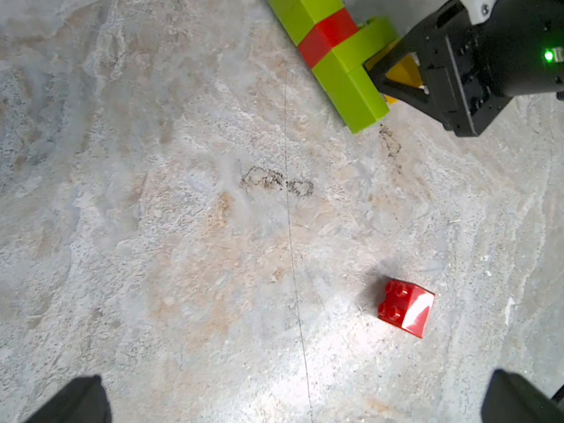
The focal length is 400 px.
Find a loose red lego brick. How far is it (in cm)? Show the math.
Position in the image: (404, 306)
Opposite edges: (384, 300), (429, 314)
Size in the image = √((429 − 384)² + (314 − 300)²) = 47 px
Physical size ≈ 3.3 cm
Depth = focal length × physical size / size in the image = 400 × 3.3 / 47 = 28.1 cm
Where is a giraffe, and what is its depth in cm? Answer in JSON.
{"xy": [332, 43], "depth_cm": 28.6}
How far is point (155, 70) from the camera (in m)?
0.278
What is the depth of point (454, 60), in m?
0.237
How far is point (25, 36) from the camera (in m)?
0.256
